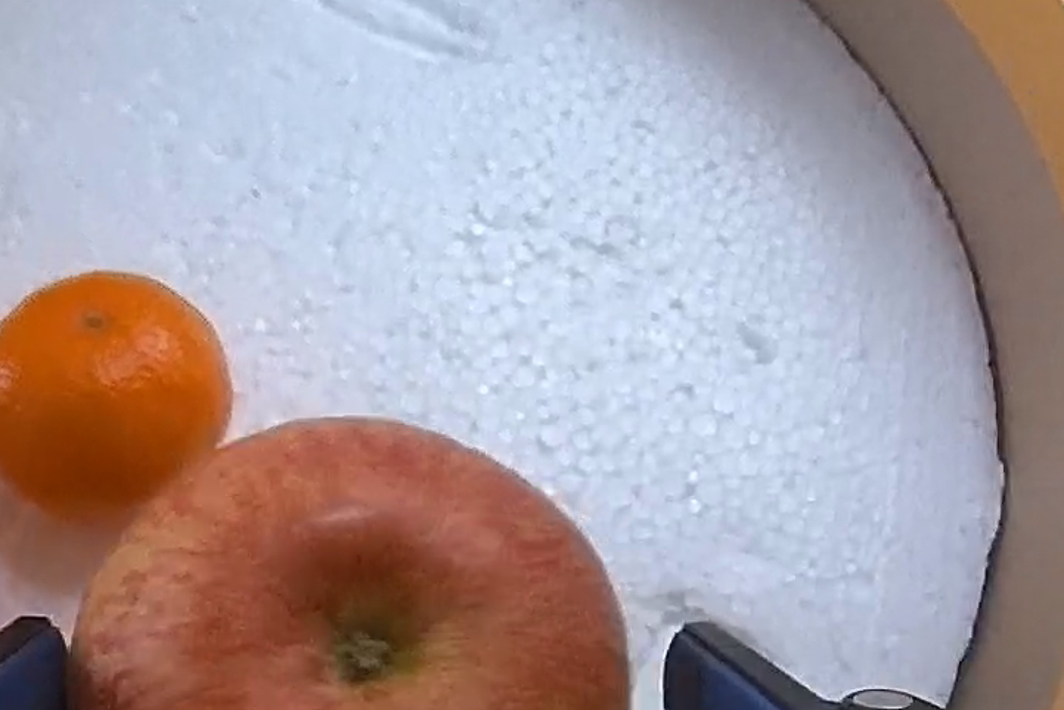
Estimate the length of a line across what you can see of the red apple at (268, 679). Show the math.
Physical span ≈ 6.5 cm
Endpoints: (71, 679), (629, 679)
Span in the image = 629 - 71 = 558 px
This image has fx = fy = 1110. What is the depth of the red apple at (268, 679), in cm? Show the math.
Depth = focal length * physical span / span in the image = 1110 * 6.5 / 558 = 12.9 cm
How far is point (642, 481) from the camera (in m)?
0.21
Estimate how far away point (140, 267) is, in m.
0.22
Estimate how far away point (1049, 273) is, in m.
0.20
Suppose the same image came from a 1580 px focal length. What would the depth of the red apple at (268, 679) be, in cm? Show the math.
Depth = focal length * physical span / span in the image = 1580 * 6.5 / 558 = 18.4 cm
